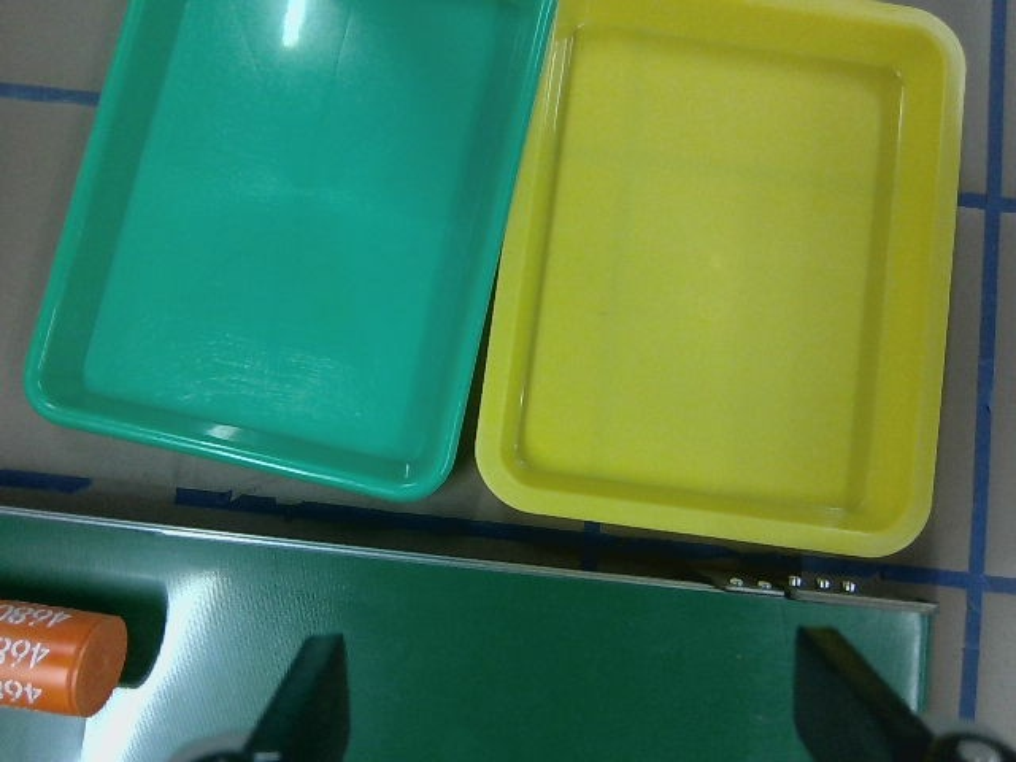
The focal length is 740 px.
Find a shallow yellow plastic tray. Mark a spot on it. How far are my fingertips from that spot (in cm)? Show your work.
Where the fingertips would meet: at (565, 646), depth ≈ 16.0 cm
Shallow yellow plastic tray: at (718, 334), depth ≈ 45.0 cm
Forward = object depth − fingertip depth = 45.0 − 16.0 = 29.0 cm
Right of the fingertips ≈ 11.4 cm
Down from the fingertips ≈ -8.6 cm
Total distance = √(forward² + right² + down²) = √(29.0² + 11.4² + (-8.6)²) = 32.3 cm
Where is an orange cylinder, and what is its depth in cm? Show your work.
Location: (61, 654)
Edges: (51, 712), (65, 608)
Apparent size = √((65 − 51)² + (712 − 608)²) = 105 px
True size ≈ 4.6 cm
Distance = focal length × true size / apparent size = 740 × 4.6 / 105 = 32.4 cm
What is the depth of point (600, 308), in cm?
44.9
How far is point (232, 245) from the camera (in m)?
0.447
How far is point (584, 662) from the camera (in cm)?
36.7
